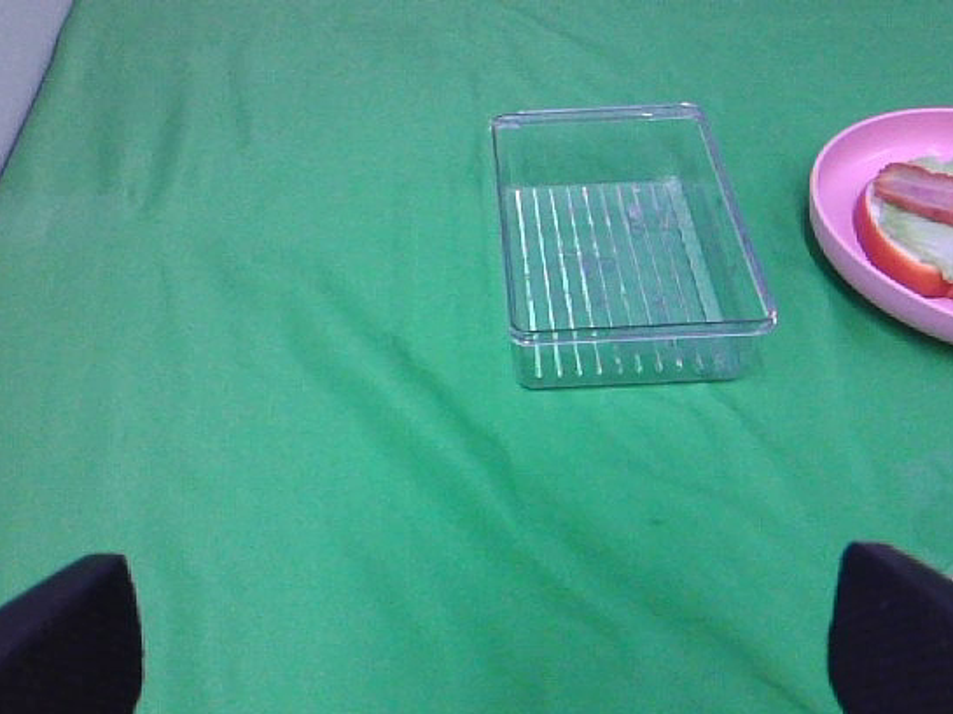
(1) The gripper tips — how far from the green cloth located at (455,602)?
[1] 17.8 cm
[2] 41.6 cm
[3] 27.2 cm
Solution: [3]
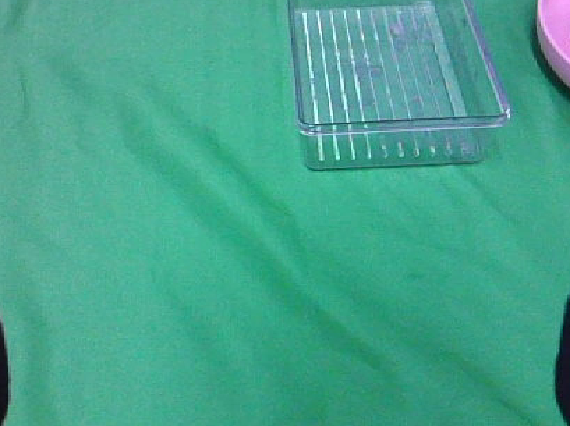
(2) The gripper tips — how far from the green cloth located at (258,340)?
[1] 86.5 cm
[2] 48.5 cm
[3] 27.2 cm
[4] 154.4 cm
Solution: [3]
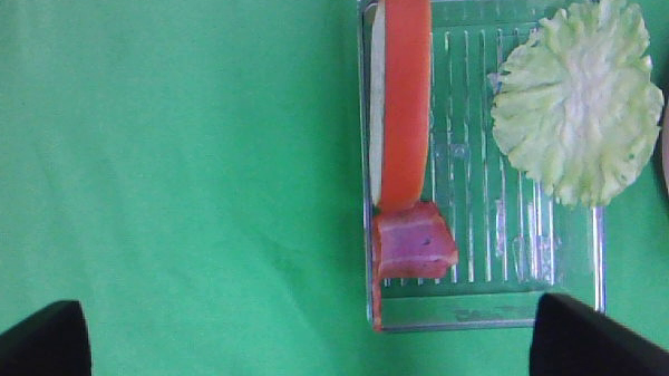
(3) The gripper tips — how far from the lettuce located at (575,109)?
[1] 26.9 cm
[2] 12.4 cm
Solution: [1]
